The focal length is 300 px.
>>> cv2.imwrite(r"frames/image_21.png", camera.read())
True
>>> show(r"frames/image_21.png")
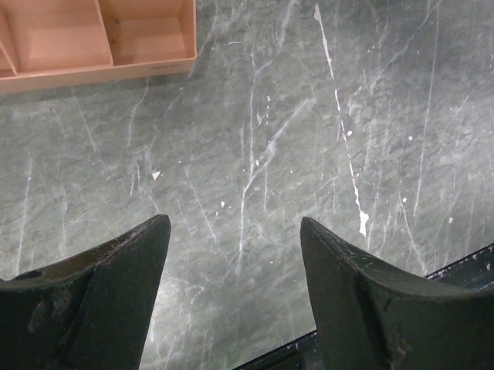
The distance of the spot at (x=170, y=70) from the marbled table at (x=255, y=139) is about 12.6 centimeters.
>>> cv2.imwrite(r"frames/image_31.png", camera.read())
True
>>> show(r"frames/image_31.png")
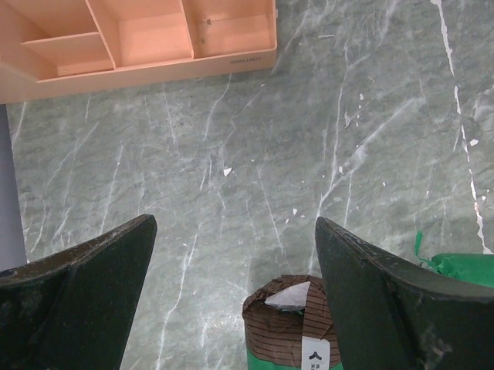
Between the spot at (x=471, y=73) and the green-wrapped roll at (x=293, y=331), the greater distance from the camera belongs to the spot at (x=471, y=73).
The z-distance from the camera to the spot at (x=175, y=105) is 33.9 centimeters.
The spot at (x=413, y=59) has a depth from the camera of 32.7 centimeters.
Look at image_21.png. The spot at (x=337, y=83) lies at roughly 41.2 centimeters from the camera.
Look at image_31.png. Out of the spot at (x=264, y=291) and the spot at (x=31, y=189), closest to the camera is the spot at (x=264, y=291).
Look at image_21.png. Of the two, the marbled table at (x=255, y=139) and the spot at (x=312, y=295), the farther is the marbled table at (x=255, y=139).
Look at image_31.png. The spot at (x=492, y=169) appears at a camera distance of 32.0 centimeters.
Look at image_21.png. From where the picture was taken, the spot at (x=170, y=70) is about 33.0 centimeters away.
